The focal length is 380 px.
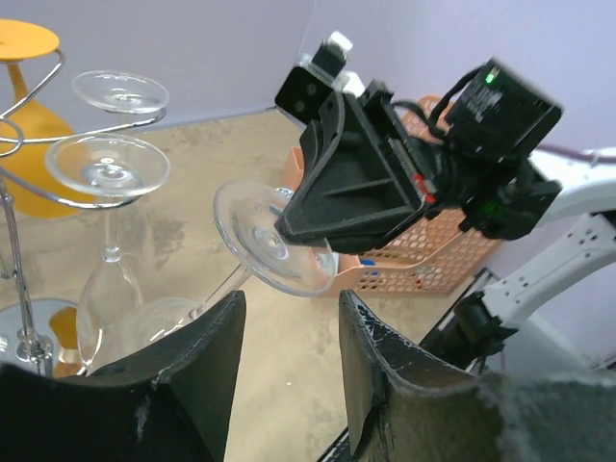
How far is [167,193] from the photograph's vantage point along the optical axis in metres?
0.708

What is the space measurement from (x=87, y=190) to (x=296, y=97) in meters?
0.162

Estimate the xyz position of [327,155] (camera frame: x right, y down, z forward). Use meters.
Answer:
(0.009, -0.046, 0.218)

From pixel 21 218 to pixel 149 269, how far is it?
20.7 cm

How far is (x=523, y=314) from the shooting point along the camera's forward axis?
0.541 meters

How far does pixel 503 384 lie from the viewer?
33 mm

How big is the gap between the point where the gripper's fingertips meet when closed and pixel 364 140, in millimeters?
129

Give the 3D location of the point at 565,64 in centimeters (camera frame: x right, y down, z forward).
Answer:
(45.3, -30.6, 66.4)

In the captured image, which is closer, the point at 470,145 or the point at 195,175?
the point at 470,145

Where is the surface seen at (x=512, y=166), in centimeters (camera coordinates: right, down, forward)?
(15.6, -5.2, 29.0)

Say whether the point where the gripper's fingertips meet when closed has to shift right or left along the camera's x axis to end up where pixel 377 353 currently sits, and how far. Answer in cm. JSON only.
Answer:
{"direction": "right", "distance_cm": 2.3}

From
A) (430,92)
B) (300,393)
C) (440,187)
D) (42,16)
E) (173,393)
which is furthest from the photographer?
(430,92)

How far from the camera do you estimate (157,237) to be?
0.632 metres

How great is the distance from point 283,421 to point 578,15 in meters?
0.809

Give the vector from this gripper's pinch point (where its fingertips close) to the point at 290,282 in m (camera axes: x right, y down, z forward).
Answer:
(-0.001, -0.005, 0.009)

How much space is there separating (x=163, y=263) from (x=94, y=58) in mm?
402

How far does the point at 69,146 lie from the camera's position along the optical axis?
0.735ft

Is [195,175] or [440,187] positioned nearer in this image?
[440,187]

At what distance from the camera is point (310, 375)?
559mm

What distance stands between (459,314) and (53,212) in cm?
57.2

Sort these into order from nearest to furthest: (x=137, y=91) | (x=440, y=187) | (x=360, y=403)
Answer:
1. (x=360, y=403)
2. (x=440, y=187)
3. (x=137, y=91)

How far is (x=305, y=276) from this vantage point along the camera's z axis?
168 millimetres

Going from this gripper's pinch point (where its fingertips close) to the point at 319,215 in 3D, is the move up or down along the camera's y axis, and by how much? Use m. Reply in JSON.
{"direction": "up", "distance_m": 0.035}

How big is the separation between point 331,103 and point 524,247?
0.728m

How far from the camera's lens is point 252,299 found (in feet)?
2.016

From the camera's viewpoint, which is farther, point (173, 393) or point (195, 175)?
point (195, 175)

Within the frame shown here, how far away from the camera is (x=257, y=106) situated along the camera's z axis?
3.483 feet
